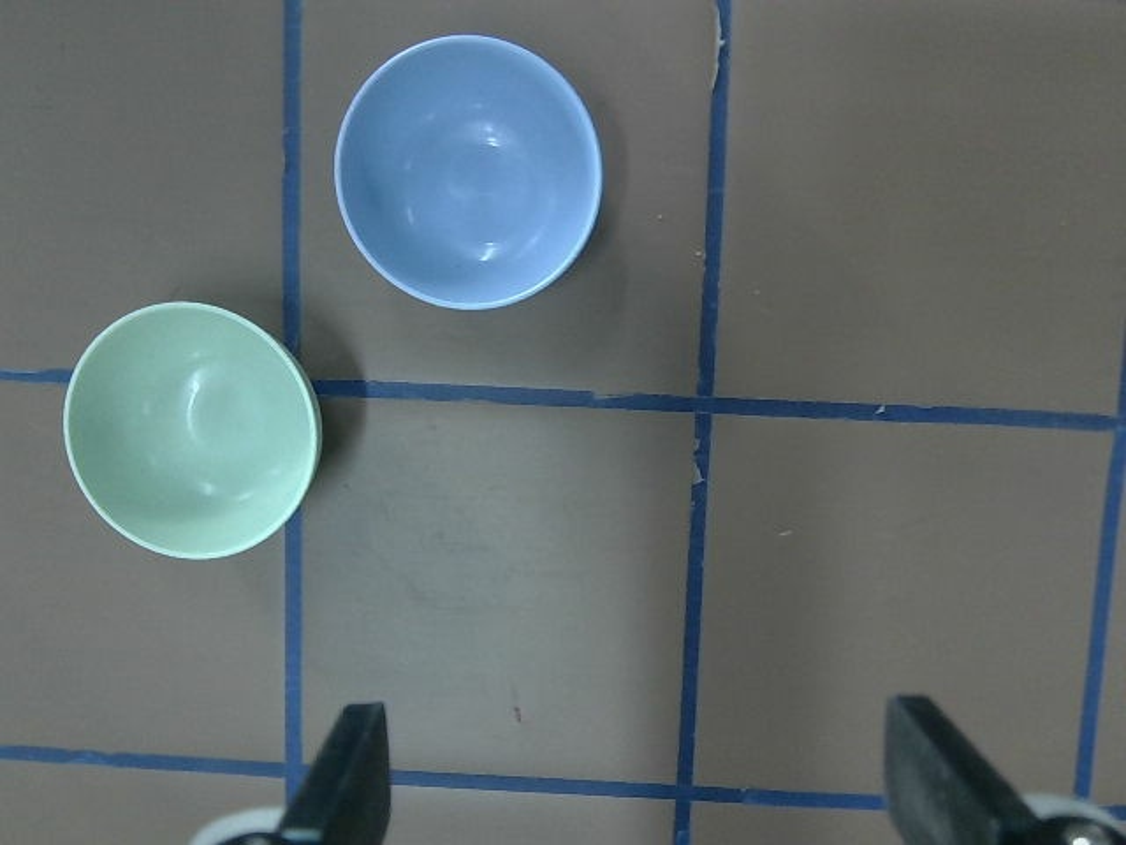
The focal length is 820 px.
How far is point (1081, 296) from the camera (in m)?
0.461
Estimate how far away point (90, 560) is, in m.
0.495
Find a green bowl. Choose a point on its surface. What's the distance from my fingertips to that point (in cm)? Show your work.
Where the fingertips would meet: pixel (631, 718), depth ≈ 16.0 cm
Green bowl: pixel (189, 412), depth ≈ 47.2 cm
Forward = object depth - fingertip depth = 47.2 - 16.0 = 31.2 cm
Right of the fingertips ≈ -23.1 cm
Down from the fingertips ≈ -6.5 cm
Total distance = sqrt(forward^2 + right^2 + down^2) = sqrt(31.2^2 + (-23.1)^2 + (-6.5)^2) = 39.4 cm
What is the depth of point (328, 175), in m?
0.467
